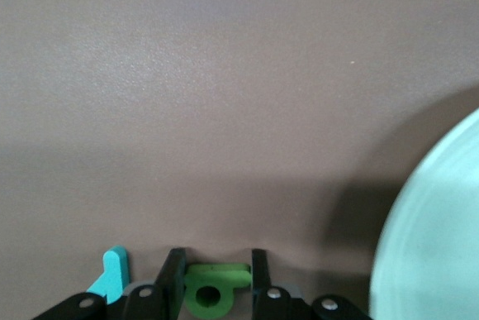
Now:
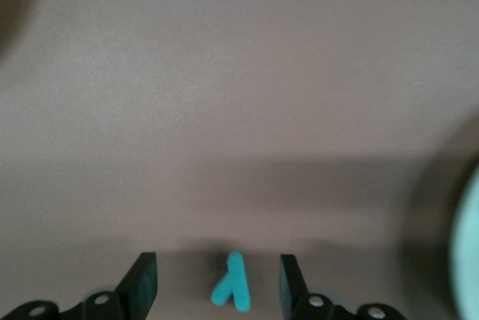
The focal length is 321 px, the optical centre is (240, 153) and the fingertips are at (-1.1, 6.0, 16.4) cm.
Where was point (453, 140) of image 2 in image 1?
[378, 150]
